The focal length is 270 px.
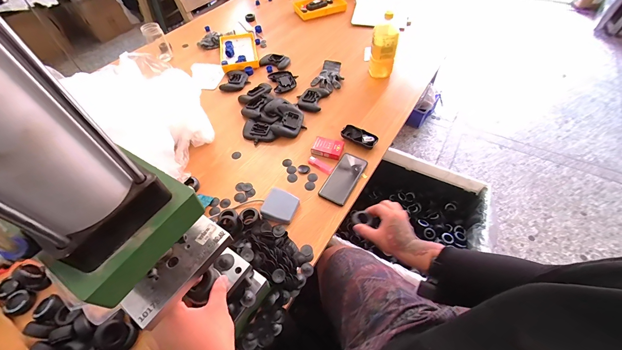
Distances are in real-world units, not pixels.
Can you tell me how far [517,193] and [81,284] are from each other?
1.807m

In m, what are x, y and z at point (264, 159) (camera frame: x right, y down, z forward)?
(-0.138, -0.047, 0.812)

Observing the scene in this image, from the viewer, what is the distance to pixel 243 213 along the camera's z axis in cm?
67.8

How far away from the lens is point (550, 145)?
163.0 cm

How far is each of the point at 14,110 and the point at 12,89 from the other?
0.037 feet

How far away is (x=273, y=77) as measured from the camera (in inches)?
40.76

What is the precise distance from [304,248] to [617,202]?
177.9cm

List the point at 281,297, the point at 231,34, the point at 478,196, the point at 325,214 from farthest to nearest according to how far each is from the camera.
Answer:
1. the point at 231,34
2. the point at 478,196
3. the point at 325,214
4. the point at 281,297

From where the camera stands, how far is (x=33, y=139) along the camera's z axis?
6.46 inches

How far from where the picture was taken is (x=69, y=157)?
0.608 ft

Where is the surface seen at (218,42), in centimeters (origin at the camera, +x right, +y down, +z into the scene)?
(-41.1, -58.7, 119.8)

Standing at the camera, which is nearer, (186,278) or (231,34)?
(186,278)

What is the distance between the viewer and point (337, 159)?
783 mm

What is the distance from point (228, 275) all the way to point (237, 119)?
593 millimetres

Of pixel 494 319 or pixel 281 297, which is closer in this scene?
pixel 494 319

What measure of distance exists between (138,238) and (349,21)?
1.339 m

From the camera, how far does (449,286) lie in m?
0.522

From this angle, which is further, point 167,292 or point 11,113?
point 167,292

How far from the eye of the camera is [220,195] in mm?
741

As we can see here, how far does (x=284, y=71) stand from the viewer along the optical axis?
105.7cm

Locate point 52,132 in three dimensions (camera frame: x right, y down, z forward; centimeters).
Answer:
(-16.4, -2.7, 17.2)

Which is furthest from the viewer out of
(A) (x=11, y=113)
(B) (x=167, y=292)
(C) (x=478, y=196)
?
(C) (x=478, y=196)

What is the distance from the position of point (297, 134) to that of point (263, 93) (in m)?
0.216
